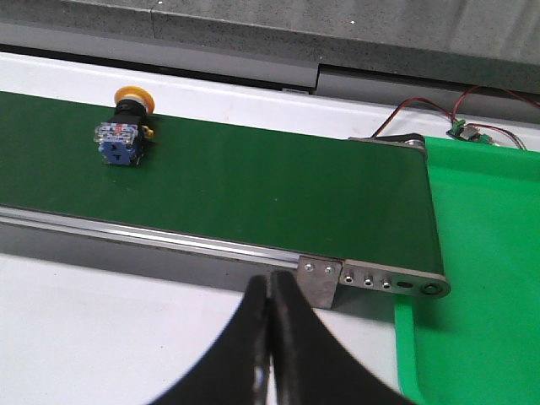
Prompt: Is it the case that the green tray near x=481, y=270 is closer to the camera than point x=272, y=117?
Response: yes

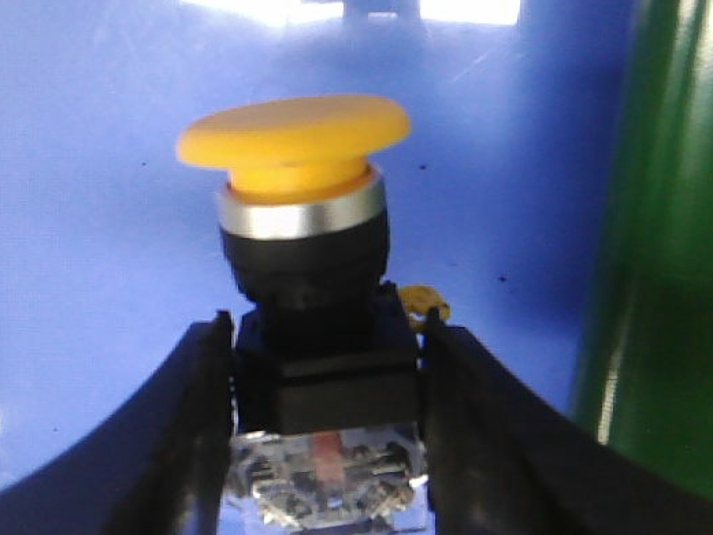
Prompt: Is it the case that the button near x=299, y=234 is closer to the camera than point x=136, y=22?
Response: yes

